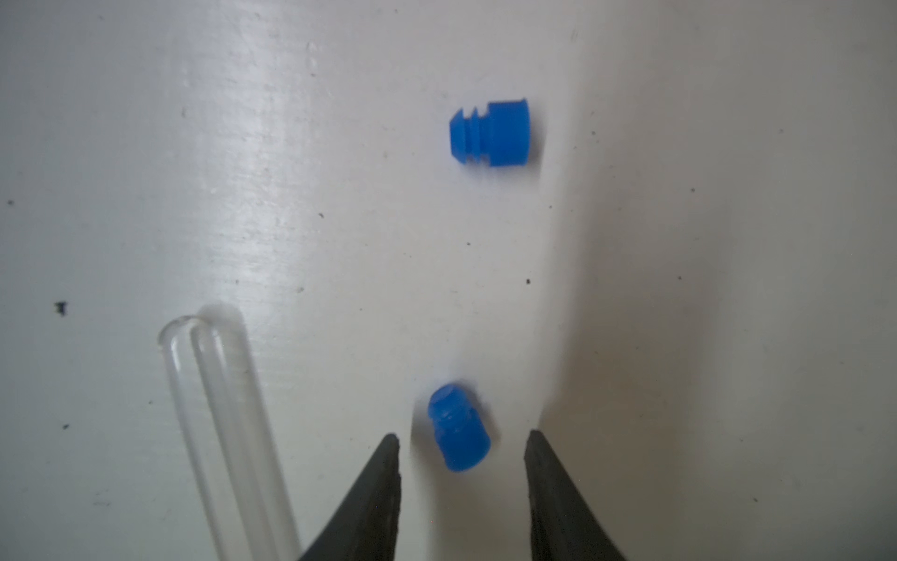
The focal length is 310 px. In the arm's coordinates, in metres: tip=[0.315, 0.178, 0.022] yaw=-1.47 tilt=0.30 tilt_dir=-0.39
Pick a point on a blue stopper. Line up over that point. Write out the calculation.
Blue stopper: at (458, 430)
Spot straight below the gripper: (454, 439)
Error right in the image: about 0.001 m
Error up in the image: about 0.003 m
Image right, in the arm's axes = (cos(yaw), sin(yaw)) = (cos(-1.47), sin(-1.47)) = (0.101, -0.995)
Image up, in the arm's axes = (-sin(yaw), cos(yaw)) = (0.995, 0.101)
Move = error right * image right + error up * image up = 0.001 * (0.101, -0.995) + 0.003 * (0.995, 0.101) = (0.003, -0.001) m
Target = tip + move = (0.315, 0.178) + (0.003, -0.001) = (0.318, 0.177) m
Length of the move = sqrt(0.003^2 + (-0.001)^2) = 0.003 m
Lined up to begin with (within 0.02 m)? 0.003 < 0.02, so yes
